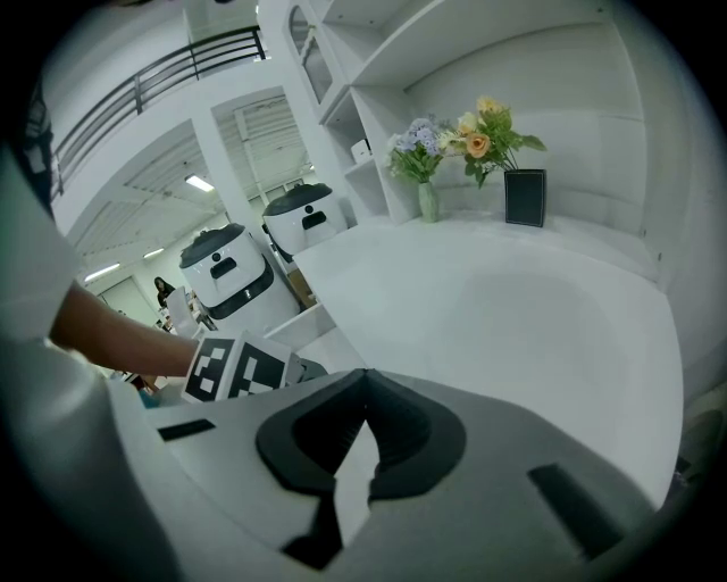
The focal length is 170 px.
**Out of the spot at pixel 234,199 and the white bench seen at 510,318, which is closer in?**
the white bench seen at 510,318

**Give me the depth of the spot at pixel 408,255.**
about 374mm

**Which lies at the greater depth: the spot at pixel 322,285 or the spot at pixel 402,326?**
the spot at pixel 322,285

